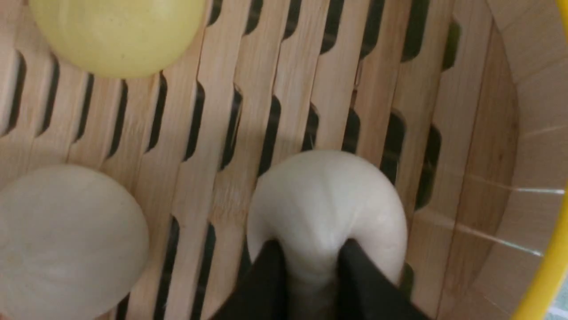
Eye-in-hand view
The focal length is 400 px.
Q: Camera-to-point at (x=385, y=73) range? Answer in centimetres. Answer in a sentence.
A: In this image, the depth of the point at (x=385, y=73) is roughly 15.2 cm.
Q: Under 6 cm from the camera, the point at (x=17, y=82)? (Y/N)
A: N
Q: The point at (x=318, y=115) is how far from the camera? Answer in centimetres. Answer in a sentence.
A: Looking through the camera, the point at (x=318, y=115) is about 15.0 cm away.
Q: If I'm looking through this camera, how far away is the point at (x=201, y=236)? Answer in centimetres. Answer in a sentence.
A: The distance between the lens and the point at (x=201, y=236) is 15.3 cm.
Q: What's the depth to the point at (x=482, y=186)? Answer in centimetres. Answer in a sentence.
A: The distance between the lens and the point at (x=482, y=186) is 14.9 cm.
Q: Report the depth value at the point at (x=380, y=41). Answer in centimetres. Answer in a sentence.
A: Measured from the camera, the point at (x=380, y=41) is 15.2 cm away.
